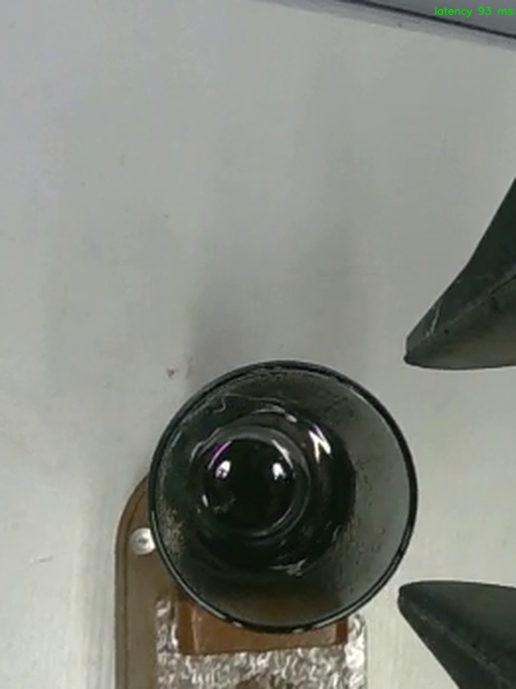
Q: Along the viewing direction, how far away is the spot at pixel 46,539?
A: That's 35.0 centimetres.
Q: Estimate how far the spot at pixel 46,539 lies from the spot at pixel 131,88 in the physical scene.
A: Looks like 21.2 centimetres.
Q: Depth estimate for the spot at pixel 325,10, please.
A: Somewhere near 40.6 centimetres.
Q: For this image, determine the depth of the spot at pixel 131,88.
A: I'd say 38.8 centimetres.
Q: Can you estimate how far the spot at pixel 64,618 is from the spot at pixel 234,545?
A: About 11.0 centimetres apart.
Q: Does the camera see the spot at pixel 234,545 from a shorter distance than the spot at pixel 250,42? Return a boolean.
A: true
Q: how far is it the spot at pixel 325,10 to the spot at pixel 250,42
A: 4.2 centimetres
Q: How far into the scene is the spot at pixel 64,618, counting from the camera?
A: Estimated at 34.5 centimetres.
